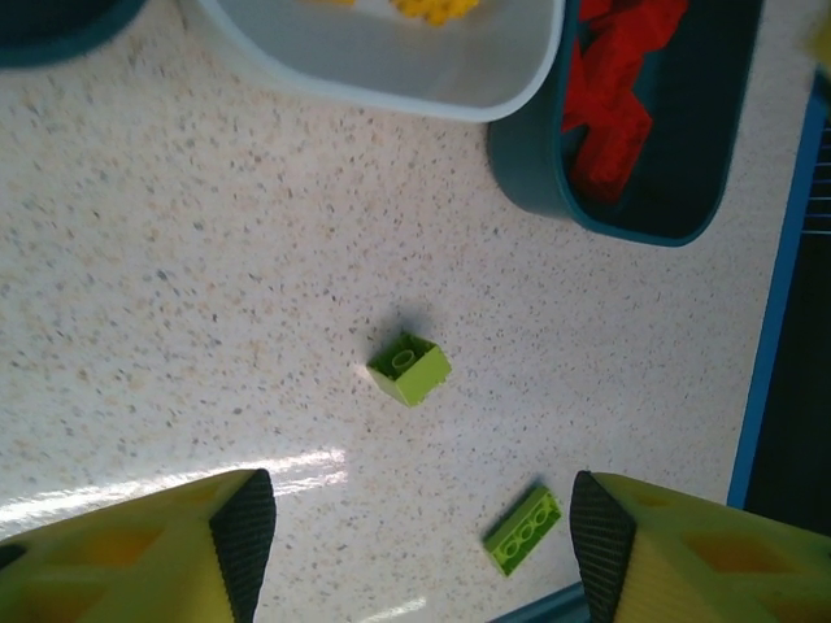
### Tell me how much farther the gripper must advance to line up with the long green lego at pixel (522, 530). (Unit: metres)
0.183 meters

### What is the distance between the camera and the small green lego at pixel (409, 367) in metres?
0.260 meters

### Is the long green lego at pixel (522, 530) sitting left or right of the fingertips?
right

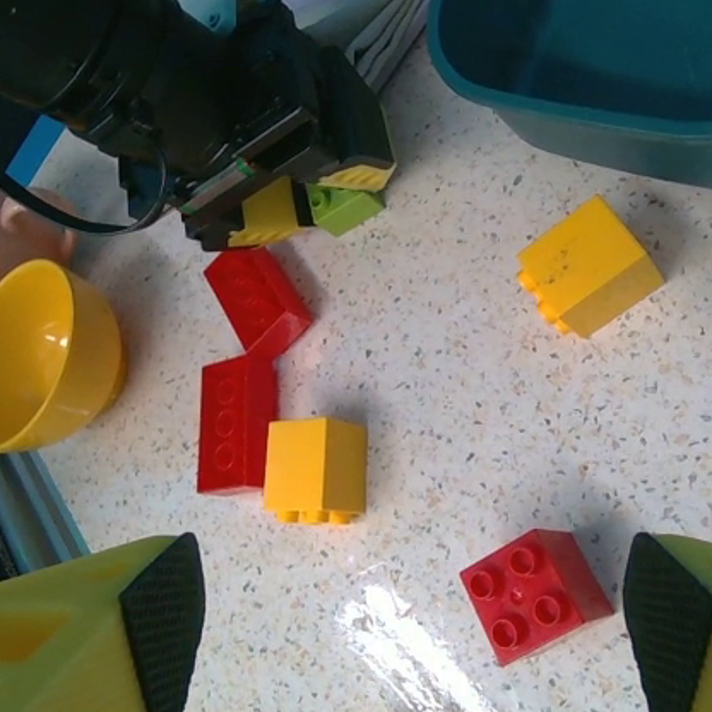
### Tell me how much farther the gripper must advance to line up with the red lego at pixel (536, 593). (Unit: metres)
0.083 meters

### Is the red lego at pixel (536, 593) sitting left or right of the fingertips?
right

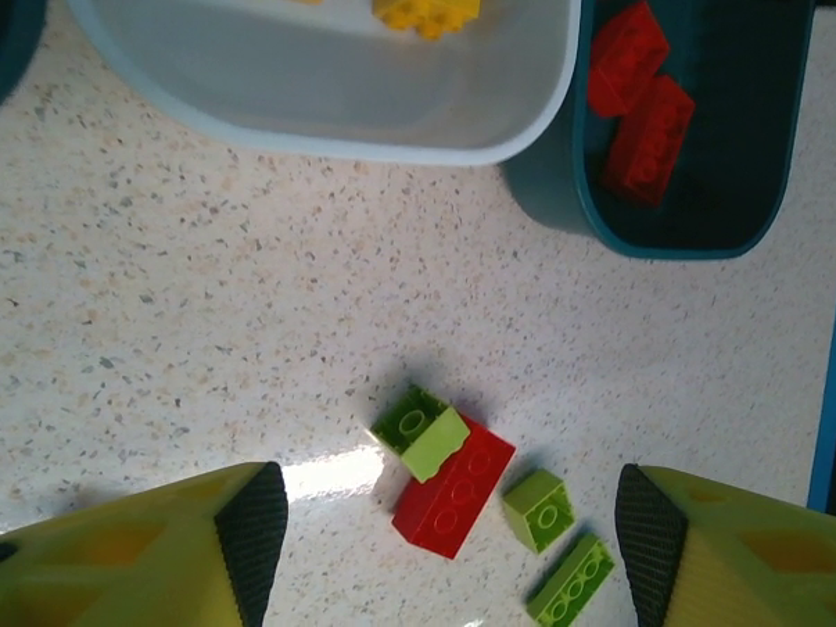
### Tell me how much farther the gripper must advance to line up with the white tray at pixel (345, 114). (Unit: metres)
0.164 meters

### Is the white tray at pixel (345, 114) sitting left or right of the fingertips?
left

